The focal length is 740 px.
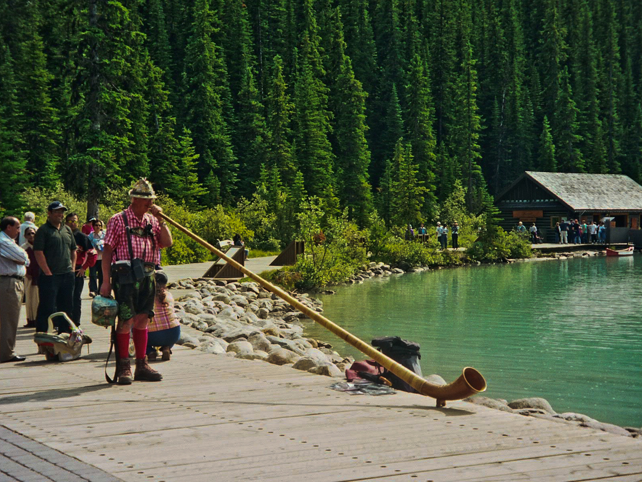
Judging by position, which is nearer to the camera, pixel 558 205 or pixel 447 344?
pixel 447 344

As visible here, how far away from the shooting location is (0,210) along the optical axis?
1753 inches

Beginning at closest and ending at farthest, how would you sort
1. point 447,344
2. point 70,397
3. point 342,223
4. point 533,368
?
point 70,397 < point 533,368 < point 447,344 < point 342,223

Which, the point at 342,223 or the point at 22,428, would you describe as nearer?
the point at 22,428

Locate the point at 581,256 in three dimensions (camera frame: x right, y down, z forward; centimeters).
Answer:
(1819, 110, 5141)

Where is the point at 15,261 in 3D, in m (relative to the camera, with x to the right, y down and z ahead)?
(-3.77, 0.25, 9.07)

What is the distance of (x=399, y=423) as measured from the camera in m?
5.88

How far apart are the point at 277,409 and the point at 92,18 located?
82.9 feet

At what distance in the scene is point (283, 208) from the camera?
150 feet

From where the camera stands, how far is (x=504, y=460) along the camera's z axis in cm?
476

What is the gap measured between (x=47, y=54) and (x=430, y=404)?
60764 mm

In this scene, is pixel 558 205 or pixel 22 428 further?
pixel 558 205

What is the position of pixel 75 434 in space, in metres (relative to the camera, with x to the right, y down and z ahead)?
(-1.87, 1.47, 5.60)

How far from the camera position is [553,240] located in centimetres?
5888

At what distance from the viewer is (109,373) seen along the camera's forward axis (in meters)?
8.35

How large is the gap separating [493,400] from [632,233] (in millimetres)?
50912

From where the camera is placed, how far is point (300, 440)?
5.37 metres

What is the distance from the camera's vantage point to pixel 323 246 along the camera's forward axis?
3000 cm

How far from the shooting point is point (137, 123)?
188 feet

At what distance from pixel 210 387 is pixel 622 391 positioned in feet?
26.9

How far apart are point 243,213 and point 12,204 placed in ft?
49.5

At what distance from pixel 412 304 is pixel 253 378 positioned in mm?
17160

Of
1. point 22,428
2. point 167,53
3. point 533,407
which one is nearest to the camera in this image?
point 22,428
